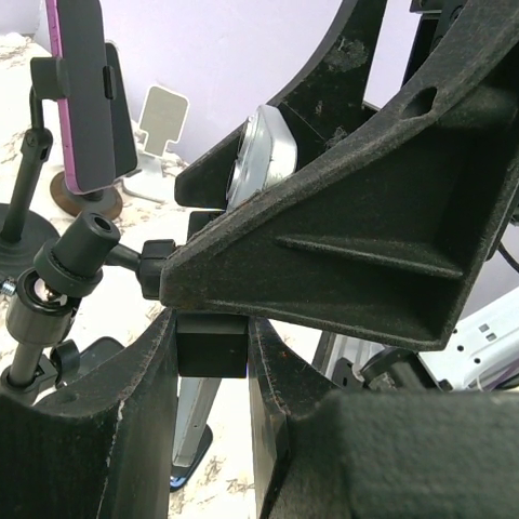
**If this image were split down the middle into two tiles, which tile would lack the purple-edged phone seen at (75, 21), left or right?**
right

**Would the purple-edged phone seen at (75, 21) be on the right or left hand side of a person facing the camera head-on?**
right

